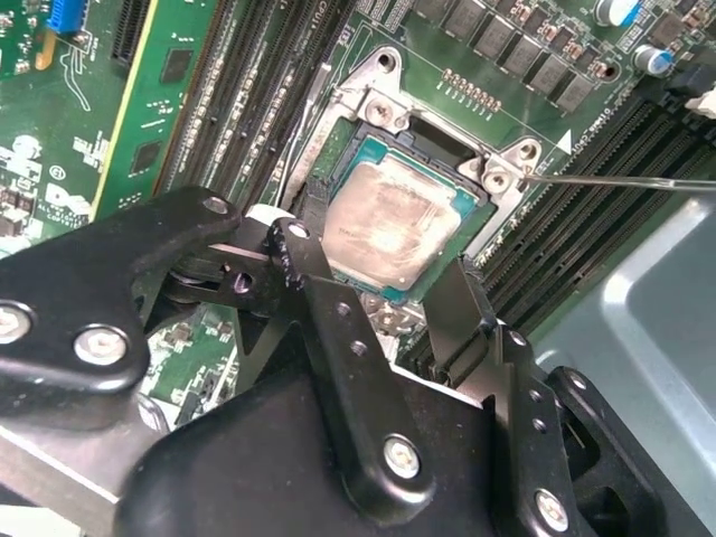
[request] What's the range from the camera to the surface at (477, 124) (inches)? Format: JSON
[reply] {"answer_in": 5.7}
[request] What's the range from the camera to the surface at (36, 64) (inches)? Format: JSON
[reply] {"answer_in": 4.9}
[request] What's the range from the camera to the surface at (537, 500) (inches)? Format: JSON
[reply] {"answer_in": 2.6}
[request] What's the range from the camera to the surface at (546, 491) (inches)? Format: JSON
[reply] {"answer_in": 2.7}
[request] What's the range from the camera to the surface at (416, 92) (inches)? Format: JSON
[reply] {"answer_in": 5.5}
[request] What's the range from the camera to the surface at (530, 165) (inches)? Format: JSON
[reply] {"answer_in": 6.0}
